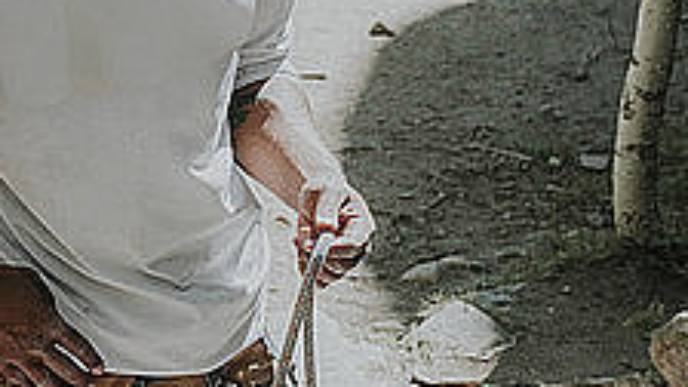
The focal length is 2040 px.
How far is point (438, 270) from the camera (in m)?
6.83
